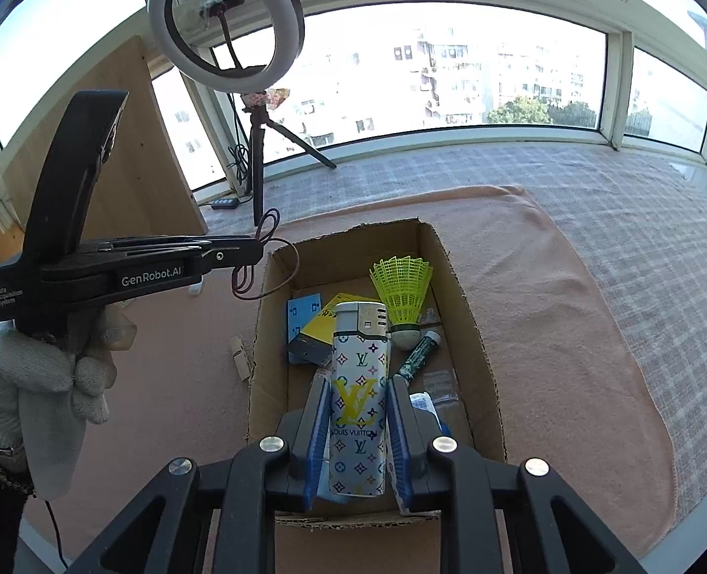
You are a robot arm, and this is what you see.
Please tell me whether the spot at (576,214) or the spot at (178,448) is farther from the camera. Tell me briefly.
My answer is the spot at (576,214).
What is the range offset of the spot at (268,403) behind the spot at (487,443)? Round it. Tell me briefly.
Approximately 5 centimetres.
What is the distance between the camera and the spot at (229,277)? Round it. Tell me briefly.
The spot at (229,277) sits about 41 centimetres away.
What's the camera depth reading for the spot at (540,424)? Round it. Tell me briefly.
Maybe 20 centimetres.
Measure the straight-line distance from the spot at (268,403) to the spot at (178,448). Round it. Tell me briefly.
Around 14 centimetres.
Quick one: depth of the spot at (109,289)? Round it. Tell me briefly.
Roughly 10 centimetres.
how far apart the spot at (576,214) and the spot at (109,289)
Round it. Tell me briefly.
It comes to 53 centimetres.
